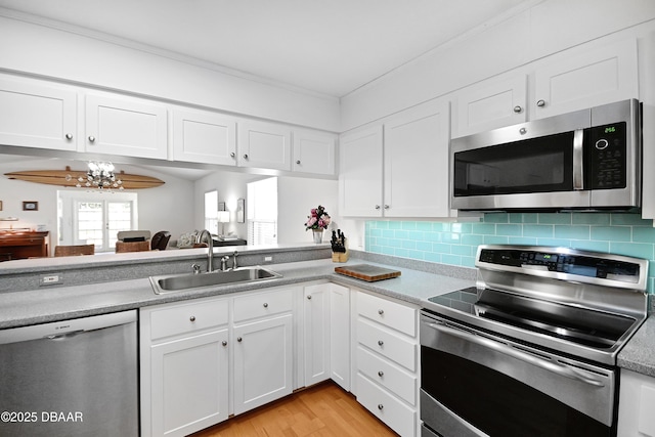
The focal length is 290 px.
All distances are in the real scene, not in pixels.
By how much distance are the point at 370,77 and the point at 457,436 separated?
93.5 inches

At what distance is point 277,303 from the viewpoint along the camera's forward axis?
6.57 feet

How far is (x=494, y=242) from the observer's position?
1.84 meters

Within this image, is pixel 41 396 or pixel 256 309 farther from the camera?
pixel 256 309

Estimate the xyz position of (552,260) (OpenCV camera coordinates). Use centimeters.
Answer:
(116, 22, 151)

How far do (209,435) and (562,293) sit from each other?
2144 millimetres

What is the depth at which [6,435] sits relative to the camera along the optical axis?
1.28 m

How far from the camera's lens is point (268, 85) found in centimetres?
237

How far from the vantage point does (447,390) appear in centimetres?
142

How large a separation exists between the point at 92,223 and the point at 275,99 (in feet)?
24.1

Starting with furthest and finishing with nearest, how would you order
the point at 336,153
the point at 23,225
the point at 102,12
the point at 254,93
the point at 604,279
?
the point at 23,225
the point at 336,153
the point at 254,93
the point at 102,12
the point at 604,279

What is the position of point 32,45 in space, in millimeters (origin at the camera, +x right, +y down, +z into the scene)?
(-1632, -956, 1611)

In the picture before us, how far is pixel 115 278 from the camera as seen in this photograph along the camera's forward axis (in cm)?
195

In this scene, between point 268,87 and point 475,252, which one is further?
point 268,87

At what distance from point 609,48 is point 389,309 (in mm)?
1588

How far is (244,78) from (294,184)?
197 cm

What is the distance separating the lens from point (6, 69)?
5.12ft

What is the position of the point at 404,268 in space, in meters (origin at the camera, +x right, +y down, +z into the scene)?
(0.63, 0.41, 2.39)

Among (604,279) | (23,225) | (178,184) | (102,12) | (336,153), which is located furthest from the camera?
(178,184)

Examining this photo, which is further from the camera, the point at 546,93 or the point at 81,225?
the point at 81,225

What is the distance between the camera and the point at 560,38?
54.6 inches

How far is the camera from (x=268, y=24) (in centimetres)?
169

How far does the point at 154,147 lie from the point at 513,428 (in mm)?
2419
